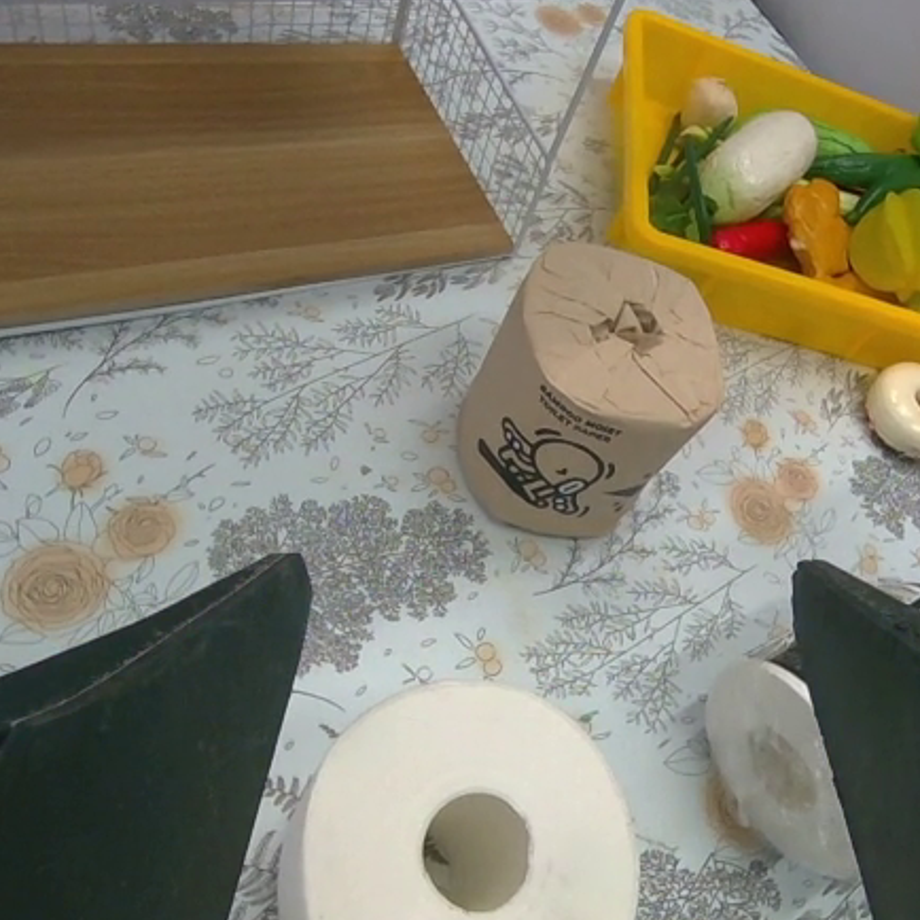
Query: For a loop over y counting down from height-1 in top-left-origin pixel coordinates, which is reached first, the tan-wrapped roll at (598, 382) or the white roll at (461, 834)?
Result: The white roll
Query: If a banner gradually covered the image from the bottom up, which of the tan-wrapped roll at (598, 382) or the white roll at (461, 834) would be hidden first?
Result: The white roll
